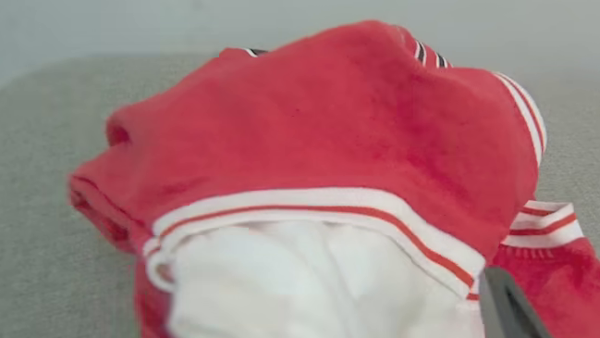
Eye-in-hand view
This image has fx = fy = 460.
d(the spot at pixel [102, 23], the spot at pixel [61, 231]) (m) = 0.35
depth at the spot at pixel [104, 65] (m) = 0.32
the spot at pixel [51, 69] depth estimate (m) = 0.32
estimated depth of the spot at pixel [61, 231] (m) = 0.22
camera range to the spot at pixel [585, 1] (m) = 0.56
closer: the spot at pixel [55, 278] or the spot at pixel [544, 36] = spot at pixel [55, 278]
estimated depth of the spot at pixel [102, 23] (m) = 0.52
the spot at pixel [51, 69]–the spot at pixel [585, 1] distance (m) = 0.60
